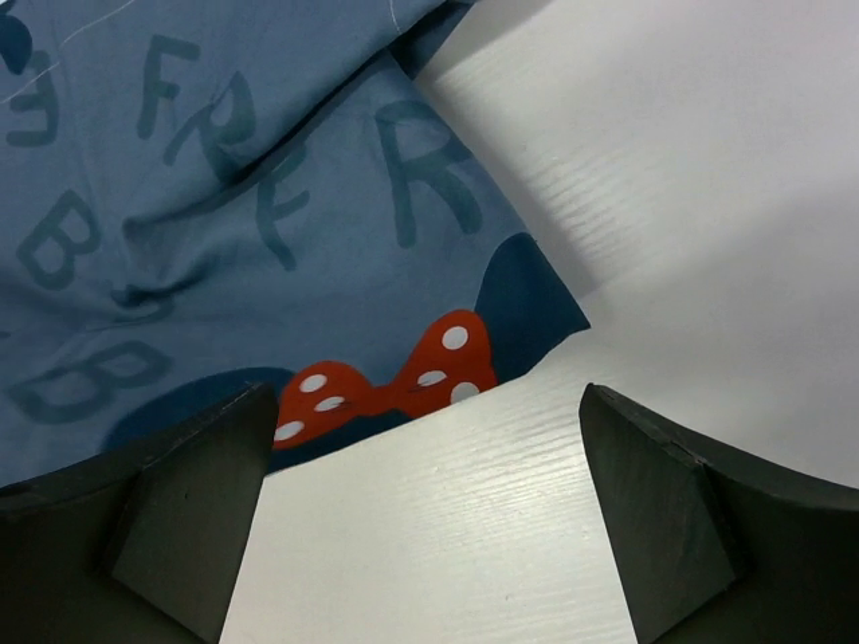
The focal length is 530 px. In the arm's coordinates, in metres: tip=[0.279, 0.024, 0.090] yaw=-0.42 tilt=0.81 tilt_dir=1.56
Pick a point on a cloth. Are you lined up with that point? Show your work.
Cloth: pixel (243, 204)
Spot straight below the gripper: (498, 348)
Offset right in the image: about -0.131 m
Offset up in the image: about 0.064 m
Image right, in the arm's axes = (cos(yaw), sin(yaw)) = (cos(-0.42), sin(-0.42)) = (0.913, -0.408)
Image up, in the arm's axes = (-sin(yaw), cos(yaw)) = (0.408, 0.913)
Move = offset right * image right + offset up * image up = -0.131 * (0.913, -0.408) + 0.064 * (0.408, 0.913) = (-0.093, 0.112) m
Target = tip + move = (0.279, 0.024) + (-0.093, 0.112) = (0.186, 0.136) m
Length of the move = sqrt((-0.093)^2 + 0.112^2) = 0.146 m
Lined up (within 0.02 m)? 0.146 >= 0.02, so no
